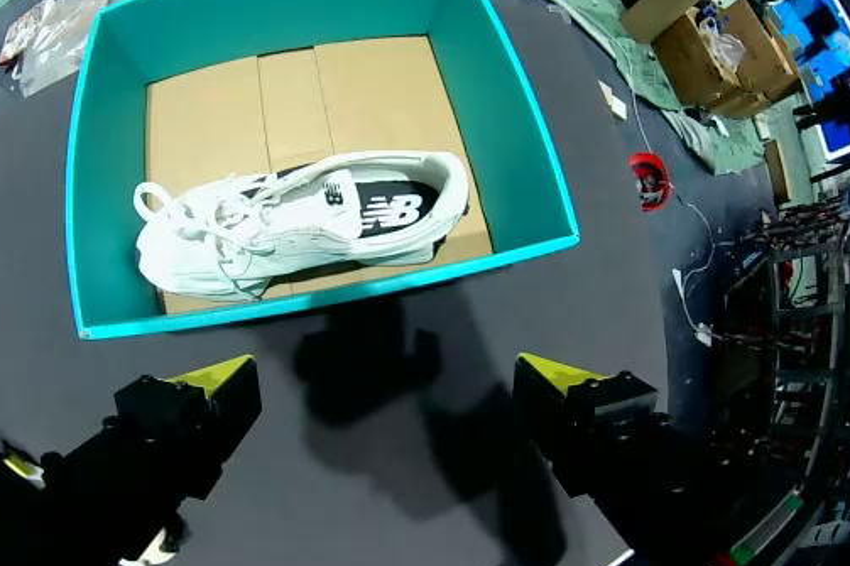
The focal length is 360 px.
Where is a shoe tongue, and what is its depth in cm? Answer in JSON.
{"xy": [328, 206], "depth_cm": 25.0}
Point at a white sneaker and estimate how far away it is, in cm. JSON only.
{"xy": [234, 234], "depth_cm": 23.7}
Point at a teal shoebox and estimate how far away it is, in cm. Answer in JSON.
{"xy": [294, 4], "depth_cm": 30.0}
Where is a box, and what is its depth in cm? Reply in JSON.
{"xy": [642, 14], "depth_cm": 138.9}
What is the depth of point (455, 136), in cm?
38.2
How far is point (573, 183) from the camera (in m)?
0.409
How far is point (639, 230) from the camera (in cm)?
41.7
